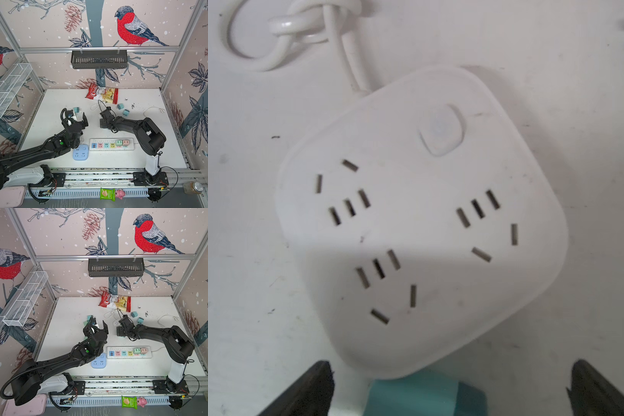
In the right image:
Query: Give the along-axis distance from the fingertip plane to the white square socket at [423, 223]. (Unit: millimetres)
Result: Roughly 25 mm.
